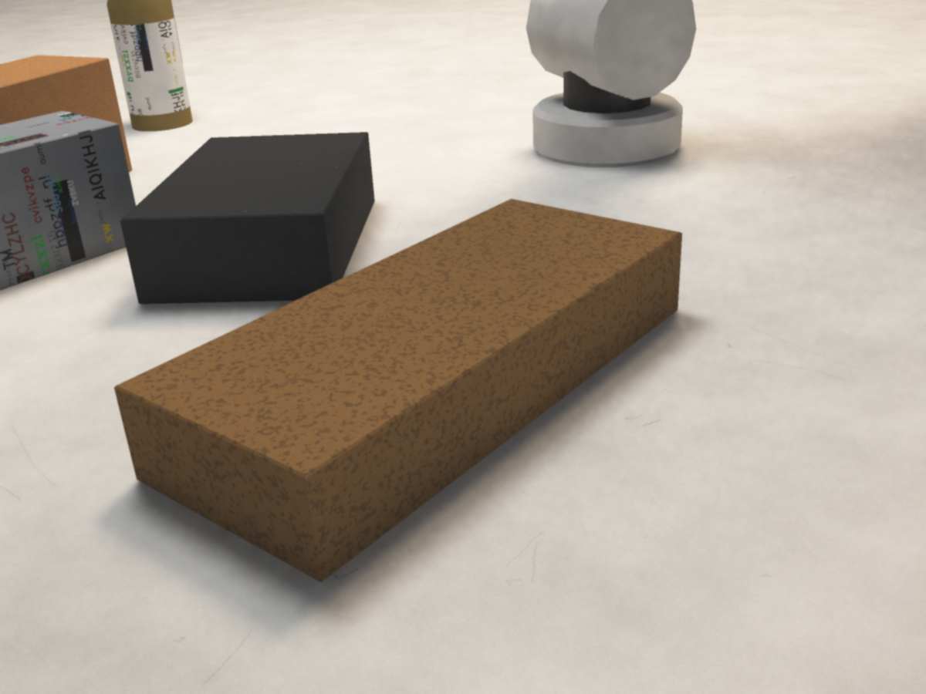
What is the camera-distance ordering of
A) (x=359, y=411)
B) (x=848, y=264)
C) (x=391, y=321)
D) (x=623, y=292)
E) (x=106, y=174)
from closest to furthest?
(x=359, y=411) → (x=391, y=321) → (x=623, y=292) → (x=848, y=264) → (x=106, y=174)

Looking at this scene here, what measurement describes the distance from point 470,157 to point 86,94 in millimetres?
289

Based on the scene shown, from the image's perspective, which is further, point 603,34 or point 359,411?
point 603,34

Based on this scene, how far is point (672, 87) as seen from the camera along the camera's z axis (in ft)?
3.056

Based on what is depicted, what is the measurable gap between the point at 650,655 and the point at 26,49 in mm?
1348

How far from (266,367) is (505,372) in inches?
3.57

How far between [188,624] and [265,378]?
9.2cm

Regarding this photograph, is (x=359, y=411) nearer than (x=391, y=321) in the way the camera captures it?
Yes

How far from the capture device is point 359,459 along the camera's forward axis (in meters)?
0.312

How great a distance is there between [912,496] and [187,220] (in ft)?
1.189

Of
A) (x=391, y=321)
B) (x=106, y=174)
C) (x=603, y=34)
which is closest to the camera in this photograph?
(x=391, y=321)

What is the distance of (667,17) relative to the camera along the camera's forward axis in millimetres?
677

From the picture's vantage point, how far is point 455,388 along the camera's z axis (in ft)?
1.132

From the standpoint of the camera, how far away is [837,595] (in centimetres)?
29.6

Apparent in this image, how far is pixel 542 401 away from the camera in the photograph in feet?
1.302

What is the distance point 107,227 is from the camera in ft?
1.942

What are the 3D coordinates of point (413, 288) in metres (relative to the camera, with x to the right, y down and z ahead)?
(-0.022, -0.025, 0.418)

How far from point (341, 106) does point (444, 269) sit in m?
0.544

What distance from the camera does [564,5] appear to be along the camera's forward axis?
2.265 feet

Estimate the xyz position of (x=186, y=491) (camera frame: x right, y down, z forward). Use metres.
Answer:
(-0.100, 0.053, 0.348)

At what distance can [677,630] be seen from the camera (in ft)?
0.940

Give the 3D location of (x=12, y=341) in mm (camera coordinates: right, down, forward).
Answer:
(-230, -3, 489)
